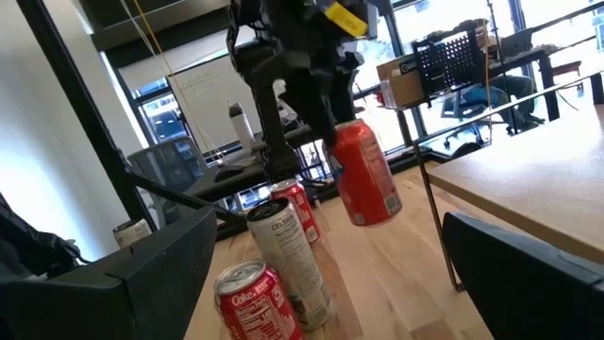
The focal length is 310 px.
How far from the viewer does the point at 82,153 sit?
298.4cm

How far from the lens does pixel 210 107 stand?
341.8cm

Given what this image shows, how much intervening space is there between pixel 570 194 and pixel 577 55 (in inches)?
174.69

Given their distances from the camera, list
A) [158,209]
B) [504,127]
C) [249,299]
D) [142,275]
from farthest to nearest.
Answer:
[504,127] → [158,209] → [249,299] → [142,275]

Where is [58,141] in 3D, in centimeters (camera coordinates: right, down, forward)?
(-231.8, -27.8, 282.9)

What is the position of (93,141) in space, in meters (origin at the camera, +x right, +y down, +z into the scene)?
(-0.460, -0.064, 0.653)

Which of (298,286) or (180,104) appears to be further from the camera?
(180,104)

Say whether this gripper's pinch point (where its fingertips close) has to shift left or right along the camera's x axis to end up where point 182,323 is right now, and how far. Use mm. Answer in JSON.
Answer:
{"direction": "left", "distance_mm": 45}

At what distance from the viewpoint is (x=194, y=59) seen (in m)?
3.432

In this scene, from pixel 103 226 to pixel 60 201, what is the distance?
0.509 metres

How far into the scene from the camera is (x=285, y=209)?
34.3 cm

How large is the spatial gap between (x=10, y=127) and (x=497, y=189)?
327.4cm

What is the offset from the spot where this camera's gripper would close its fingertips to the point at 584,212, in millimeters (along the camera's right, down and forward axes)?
(146, 5, 64)

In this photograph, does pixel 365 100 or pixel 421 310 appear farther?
pixel 365 100

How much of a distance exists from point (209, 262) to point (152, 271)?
0.034 metres

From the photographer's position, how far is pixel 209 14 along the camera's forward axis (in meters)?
3.360

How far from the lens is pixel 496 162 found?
0.907 ft

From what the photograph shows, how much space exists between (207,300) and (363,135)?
1.295 ft

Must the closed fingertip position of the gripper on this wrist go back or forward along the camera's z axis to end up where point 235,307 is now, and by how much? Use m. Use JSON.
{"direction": "forward", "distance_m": 0.169}

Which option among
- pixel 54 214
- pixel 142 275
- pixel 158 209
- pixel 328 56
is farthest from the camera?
pixel 54 214

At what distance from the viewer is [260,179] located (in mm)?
1129

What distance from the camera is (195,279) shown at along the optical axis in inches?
3.53

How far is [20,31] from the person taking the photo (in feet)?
8.655

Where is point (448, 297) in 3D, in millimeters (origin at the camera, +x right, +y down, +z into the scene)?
(159, 142, 346)

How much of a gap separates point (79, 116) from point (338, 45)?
0.590 m

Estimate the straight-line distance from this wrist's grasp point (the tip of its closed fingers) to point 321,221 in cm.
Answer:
56.4

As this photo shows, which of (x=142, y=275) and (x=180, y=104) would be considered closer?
(x=142, y=275)
